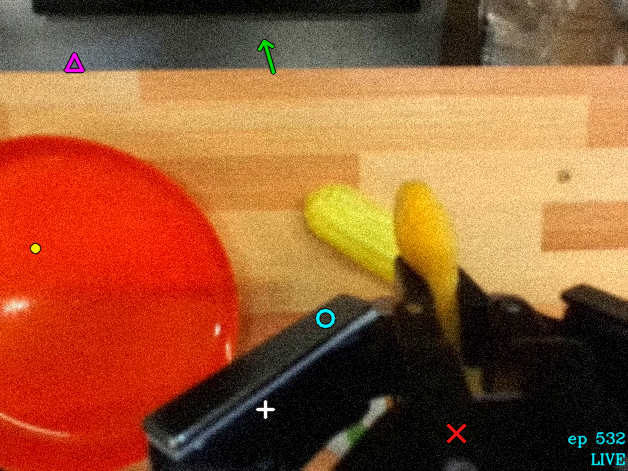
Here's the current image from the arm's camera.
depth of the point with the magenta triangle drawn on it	0.838 m
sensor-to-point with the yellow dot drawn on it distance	0.274 m
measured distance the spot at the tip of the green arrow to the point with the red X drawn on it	0.844 m
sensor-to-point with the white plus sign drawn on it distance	0.091 m
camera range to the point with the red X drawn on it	0.073 m
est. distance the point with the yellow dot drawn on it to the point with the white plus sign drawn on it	0.233 m
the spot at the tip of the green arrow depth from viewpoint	0.828 m
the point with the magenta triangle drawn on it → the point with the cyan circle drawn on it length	0.879 m
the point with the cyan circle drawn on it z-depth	0.119 m
